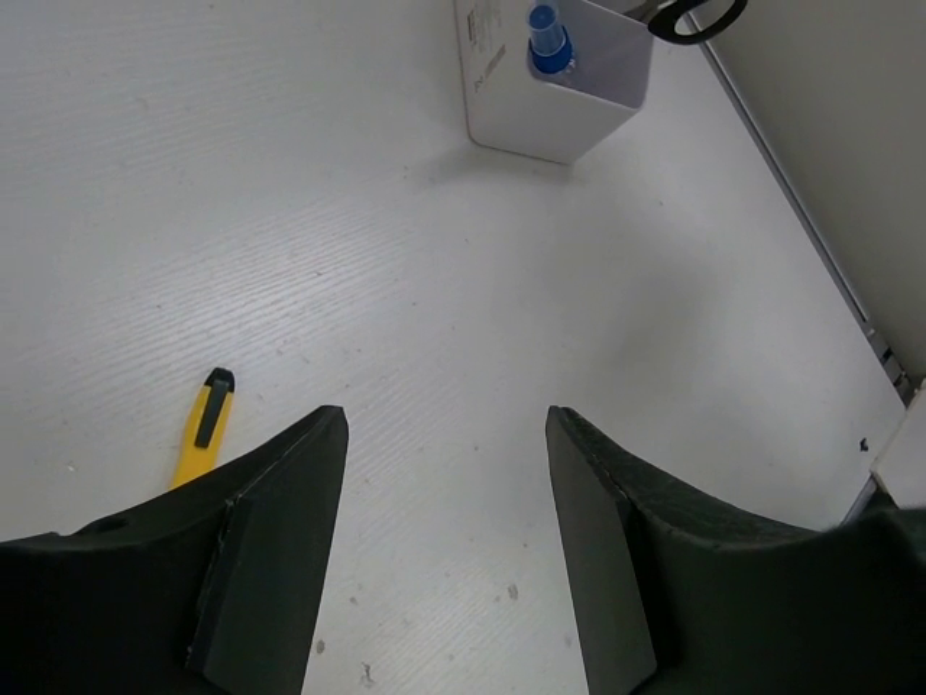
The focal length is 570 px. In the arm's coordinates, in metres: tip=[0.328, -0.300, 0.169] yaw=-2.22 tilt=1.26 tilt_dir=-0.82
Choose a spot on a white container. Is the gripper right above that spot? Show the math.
White container: at (528, 112)
Where the gripper would land: (313, 479)
Gap right in the image ≈ 0.105 m
Gap up in the image ≈ 0.226 m
Image right, in the arm's axes = (cos(yaw), sin(yaw)) = (cos(-2.22), sin(-2.22)) = (-0.605, -0.797)
Image up, in the arm's axes = (-sin(yaw), cos(yaw)) = (0.797, -0.605)
Move = gap right * image right + gap up * image up = 0.105 * (-0.605, -0.797) + 0.226 * (0.797, -0.605) = (0.117, -0.220) m
Goal = tip + move = (0.328, -0.300) + (0.117, -0.220) = (0.445, -0.520) m
Distance to move = sqrt(0.117^2 + (-0.220)^2) = 0.249 m
Lined up (within 0.02 m)? 0.249 >= 0.02, so no
